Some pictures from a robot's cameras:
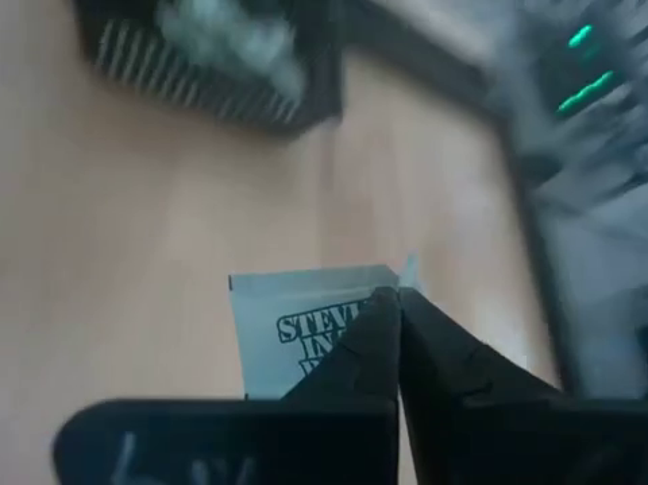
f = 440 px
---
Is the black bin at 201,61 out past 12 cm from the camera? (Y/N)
Y
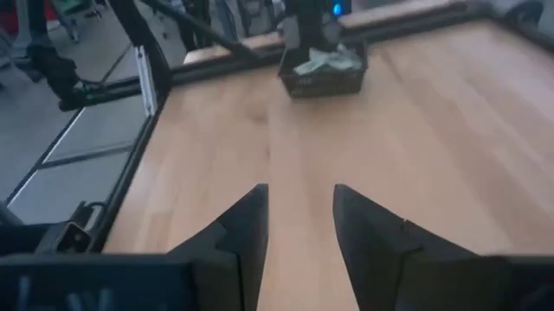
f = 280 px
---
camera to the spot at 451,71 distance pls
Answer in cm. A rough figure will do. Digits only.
49
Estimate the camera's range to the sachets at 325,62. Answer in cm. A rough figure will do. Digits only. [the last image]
50
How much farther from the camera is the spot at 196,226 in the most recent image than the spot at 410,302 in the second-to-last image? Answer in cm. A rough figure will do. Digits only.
27
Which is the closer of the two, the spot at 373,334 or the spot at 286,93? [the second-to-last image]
spot at 373,334
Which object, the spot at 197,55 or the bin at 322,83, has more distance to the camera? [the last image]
spot at 197,55
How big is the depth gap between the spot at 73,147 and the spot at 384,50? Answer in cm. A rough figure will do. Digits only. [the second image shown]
177
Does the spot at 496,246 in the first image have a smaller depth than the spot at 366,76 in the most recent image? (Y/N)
Y
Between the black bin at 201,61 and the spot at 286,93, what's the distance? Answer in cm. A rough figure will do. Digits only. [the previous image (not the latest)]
5
